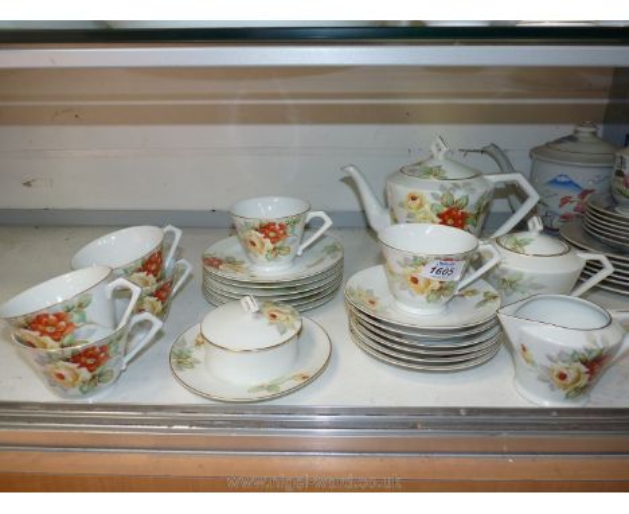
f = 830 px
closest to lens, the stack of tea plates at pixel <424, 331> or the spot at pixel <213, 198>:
The stack of tea plates at pixel <424, 331>
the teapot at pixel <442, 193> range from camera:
0.919 m
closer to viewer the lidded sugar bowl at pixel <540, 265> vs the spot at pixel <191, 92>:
The lidded sugar bowl at pixel <540, 265>
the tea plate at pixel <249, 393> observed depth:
0.771 m
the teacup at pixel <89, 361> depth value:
0.764 m
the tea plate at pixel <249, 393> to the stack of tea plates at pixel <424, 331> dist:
0.180 m
